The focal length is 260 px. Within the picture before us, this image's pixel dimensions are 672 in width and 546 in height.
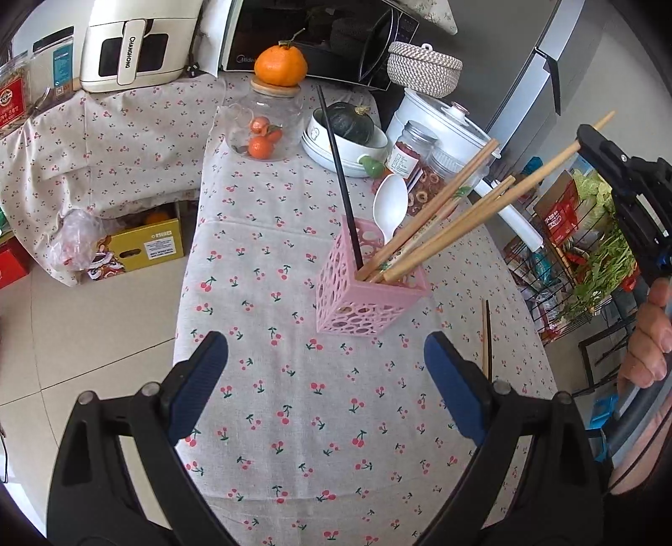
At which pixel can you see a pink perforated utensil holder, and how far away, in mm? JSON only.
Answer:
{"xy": [370, 294], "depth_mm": 199}

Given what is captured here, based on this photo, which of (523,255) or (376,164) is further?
(523,255)

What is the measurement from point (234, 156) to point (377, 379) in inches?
15.07

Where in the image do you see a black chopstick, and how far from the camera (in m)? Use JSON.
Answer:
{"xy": [340, 177], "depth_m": 0.209}

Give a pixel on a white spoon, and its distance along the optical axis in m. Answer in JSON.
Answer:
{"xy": [391, 206], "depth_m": 0.225}

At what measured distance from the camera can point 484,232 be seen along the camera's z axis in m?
0.527

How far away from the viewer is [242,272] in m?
0.269

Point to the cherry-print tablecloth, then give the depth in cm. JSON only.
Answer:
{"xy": [315, 420], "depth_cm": 20.3}

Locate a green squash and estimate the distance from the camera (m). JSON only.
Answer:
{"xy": [351, 135], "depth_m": 0.399}

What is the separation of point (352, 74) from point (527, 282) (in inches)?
27.44

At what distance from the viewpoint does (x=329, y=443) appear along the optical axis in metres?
0.192

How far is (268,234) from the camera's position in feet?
1.024

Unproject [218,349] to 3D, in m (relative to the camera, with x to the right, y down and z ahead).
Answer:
(-0.045, 0.036, 0.099)

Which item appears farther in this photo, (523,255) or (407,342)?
(523,255)

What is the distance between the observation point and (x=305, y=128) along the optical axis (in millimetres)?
420

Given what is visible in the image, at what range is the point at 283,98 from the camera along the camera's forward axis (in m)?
0.338

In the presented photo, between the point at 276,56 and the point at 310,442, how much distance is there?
0.469 metres

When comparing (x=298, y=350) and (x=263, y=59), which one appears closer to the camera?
(x=298, y=350)

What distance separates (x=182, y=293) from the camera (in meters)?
0.246

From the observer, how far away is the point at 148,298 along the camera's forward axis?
19.51 inches

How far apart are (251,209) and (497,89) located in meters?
0.723

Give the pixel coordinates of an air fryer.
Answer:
(135, 46)

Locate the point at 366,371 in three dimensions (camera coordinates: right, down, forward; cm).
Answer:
(4.3, 11.1, 24.9)
